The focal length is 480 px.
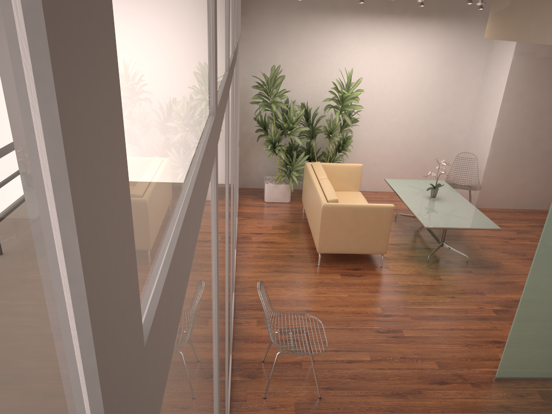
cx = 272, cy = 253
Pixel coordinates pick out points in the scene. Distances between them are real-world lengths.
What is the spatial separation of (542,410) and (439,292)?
1808 millimetres

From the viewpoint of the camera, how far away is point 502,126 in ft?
24.1

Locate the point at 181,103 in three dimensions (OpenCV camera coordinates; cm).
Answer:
(-11, -19, 59)

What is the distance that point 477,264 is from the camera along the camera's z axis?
19.9ft

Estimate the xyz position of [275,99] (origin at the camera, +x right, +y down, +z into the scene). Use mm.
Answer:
(48, -2227, 6891)

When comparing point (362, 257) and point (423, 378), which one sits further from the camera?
point (362, 257)

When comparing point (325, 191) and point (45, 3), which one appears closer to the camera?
point (45, 3)

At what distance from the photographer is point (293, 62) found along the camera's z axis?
24.5 feet

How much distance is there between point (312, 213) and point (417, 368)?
2.67 m

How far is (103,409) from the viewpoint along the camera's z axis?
249mm

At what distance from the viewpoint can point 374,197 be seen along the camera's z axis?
8219 mm

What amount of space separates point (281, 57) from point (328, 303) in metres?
4.31

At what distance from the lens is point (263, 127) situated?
24.3ft

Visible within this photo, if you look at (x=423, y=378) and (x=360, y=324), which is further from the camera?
(x=360, y=324)

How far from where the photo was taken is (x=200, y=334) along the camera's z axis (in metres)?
0.93

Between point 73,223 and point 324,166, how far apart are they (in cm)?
701

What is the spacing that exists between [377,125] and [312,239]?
2695 millimetres

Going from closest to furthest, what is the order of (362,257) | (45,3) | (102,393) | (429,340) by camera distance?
(45,3) → (102,393) → (429,340) → (362,257)

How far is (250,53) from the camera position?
290 inches

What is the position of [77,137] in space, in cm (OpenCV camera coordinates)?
(-8, -5, 20)

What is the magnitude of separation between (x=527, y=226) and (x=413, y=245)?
2166mm

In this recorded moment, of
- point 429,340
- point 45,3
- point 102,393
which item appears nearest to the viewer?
point 45,3

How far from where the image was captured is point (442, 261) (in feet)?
20.0
